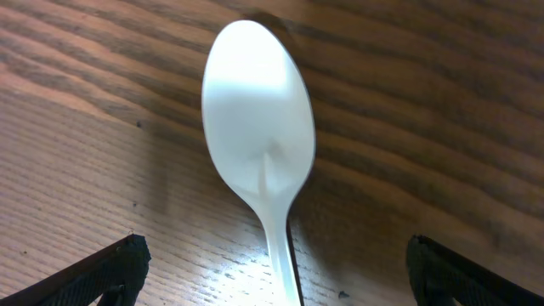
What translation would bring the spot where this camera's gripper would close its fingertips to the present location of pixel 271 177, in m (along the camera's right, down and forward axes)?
(0.000, -0.025, 0.004)

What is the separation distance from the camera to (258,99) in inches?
3.80

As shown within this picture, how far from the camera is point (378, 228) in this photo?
0.106 metres

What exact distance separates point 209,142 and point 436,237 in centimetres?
9.3

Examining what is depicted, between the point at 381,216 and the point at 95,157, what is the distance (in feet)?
0.384

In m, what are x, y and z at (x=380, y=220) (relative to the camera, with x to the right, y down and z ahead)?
(0.041, 0.026, 0.105)

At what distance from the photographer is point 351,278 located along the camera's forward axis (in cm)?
10.9

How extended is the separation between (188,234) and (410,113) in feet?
0.322

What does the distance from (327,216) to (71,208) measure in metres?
0.107

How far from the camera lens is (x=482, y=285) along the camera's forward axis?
0.203ft

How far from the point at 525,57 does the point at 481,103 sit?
2.1 cm

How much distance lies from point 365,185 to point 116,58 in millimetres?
109

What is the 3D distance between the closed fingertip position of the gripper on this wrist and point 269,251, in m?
0.013

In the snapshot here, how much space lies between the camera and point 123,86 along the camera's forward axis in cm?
10.9

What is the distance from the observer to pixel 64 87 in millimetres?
111

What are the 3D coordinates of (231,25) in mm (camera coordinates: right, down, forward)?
(-15, -44, 95)

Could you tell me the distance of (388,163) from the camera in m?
0.103

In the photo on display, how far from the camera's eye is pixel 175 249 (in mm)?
114

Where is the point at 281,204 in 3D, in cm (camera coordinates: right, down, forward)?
(0.3, 1.9, 10.1)

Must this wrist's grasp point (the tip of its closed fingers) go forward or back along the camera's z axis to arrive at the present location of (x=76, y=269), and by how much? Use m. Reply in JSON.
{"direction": "back", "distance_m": 0.028}

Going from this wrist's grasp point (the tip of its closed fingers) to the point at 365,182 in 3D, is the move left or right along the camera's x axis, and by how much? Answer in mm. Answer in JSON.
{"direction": "right", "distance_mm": 36}

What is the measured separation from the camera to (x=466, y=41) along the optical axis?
0.317ft
